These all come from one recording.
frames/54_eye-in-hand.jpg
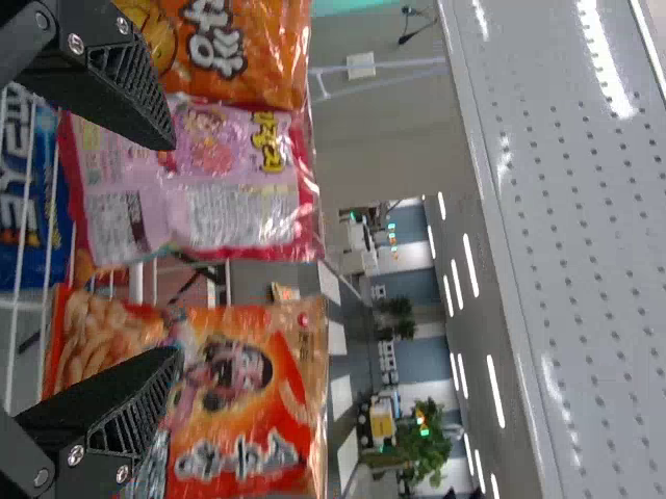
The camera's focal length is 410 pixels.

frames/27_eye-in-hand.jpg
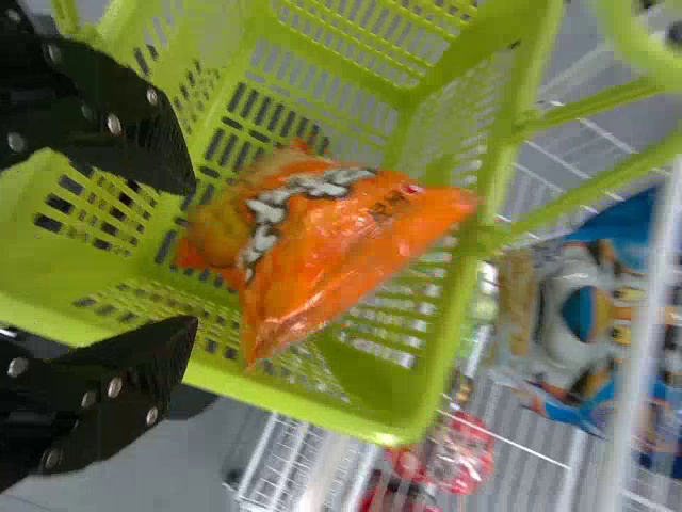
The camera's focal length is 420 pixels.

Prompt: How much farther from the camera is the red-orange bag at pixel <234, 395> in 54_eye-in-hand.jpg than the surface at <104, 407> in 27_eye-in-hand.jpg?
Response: 19.4 cm

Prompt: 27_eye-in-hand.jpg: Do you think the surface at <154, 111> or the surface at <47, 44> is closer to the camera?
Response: the surface at <47, 44>

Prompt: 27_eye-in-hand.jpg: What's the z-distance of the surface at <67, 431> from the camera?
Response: approximately 11.4 cm

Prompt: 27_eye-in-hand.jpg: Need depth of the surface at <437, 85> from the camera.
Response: approximately 40.8 cm

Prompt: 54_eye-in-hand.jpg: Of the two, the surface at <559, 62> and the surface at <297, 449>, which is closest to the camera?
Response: the surface at <297, 449>

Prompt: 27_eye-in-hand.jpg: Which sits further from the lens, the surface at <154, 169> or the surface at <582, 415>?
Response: the surface at <582, 415>

